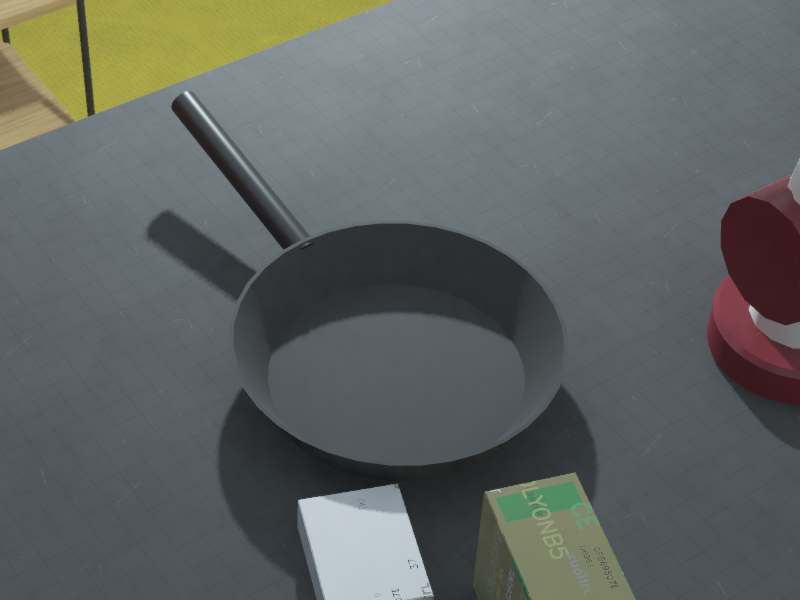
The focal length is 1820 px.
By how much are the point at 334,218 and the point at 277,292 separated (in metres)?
0.121

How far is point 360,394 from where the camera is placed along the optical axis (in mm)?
1304

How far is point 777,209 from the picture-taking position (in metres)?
1.228

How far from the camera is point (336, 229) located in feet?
4.478

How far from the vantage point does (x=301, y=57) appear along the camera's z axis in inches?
62.39

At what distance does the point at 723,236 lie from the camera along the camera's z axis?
1291 millimetres

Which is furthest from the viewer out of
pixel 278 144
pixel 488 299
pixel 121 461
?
pixel 278 144

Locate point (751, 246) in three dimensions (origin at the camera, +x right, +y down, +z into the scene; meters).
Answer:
(0.244, -0.037, 1.268)

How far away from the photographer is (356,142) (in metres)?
1.507

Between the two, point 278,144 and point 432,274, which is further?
point 278,144

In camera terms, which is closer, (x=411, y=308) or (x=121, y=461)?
(x=121, y=461)

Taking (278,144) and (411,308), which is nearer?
(411,308)

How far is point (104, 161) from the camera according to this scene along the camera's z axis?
4.844ft

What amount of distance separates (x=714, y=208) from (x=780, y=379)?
213 mm

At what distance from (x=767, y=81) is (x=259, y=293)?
531mm

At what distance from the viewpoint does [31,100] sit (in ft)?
8.350

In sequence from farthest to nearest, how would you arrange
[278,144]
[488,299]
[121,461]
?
[278,144] > [488,299] > [121,461]

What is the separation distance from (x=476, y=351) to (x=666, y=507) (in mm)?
187

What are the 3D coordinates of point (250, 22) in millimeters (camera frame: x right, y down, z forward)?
(-256, -476, 3129)

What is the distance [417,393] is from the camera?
4.287 feet

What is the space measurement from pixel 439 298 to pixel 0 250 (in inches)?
13.33

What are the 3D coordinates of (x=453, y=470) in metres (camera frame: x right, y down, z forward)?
(0.037, 0.117, 1.251)

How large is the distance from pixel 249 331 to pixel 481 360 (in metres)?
0.171
